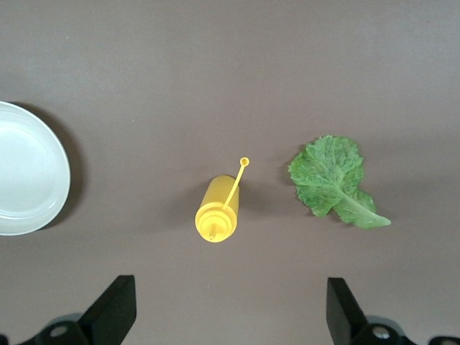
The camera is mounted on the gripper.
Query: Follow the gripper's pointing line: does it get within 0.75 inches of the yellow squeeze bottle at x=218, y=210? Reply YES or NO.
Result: NO
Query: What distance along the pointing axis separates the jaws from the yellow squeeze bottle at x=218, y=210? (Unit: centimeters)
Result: 20.1
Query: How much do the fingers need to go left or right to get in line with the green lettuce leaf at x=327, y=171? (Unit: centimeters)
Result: right by 12.1
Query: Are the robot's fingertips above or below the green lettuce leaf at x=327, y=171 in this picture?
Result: below
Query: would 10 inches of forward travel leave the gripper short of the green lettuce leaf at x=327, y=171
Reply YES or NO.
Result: YES
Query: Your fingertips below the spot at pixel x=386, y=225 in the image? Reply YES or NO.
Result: YES
